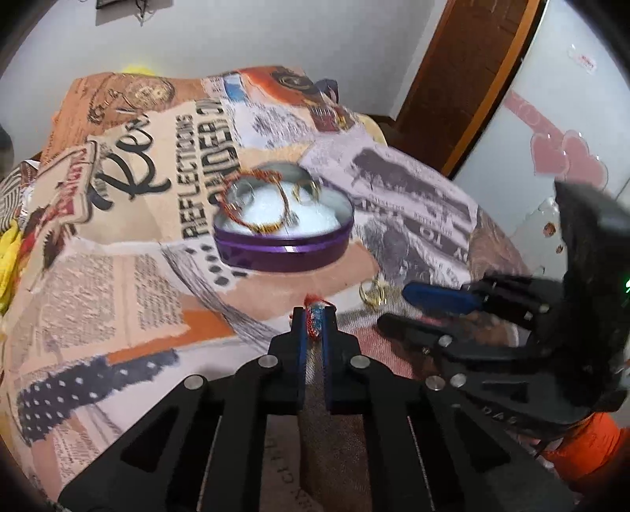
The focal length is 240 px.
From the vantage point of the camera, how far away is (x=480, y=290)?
0.450 ft

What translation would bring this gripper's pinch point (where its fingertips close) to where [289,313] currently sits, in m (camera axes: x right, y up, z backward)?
(-0.017, -0.004, -0.022)

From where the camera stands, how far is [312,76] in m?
1.315

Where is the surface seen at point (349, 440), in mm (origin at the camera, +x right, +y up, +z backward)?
(18, -97, -98)

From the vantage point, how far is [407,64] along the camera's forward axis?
1.487m

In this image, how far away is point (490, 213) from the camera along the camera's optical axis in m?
0.967

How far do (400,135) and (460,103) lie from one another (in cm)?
70.0

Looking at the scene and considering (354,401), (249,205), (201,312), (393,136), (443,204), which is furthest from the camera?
(393,136)

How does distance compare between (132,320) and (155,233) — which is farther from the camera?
(155,233)

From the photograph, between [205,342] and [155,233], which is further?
[155,233]

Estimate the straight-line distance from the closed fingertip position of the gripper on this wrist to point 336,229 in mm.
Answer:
58

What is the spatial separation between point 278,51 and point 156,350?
157.6 cm

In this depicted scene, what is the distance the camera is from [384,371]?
0.072m

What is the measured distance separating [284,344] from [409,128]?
224.8 centimetres

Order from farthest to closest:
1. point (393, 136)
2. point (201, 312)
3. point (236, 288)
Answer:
point (393, 136) → point (236, 288) → point (201, 312)

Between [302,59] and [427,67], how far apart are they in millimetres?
1086

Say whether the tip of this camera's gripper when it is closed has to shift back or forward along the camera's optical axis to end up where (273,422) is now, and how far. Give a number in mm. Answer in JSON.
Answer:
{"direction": "back", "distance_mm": 39}

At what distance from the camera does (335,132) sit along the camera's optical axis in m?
0.377

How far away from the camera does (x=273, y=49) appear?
1.023 m

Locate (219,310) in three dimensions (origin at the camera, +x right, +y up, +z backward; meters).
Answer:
(-0.059, -0.035, -0.138)

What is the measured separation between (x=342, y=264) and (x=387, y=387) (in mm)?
121

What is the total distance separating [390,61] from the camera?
1.413m

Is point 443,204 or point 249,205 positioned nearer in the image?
point 249,205

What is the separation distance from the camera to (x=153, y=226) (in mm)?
168

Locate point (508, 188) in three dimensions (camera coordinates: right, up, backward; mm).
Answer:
(907, 310, -843)

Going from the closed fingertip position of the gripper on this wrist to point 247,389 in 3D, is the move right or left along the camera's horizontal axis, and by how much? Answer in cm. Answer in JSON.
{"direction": "left", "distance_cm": 2.0}

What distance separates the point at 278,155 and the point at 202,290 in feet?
0.598
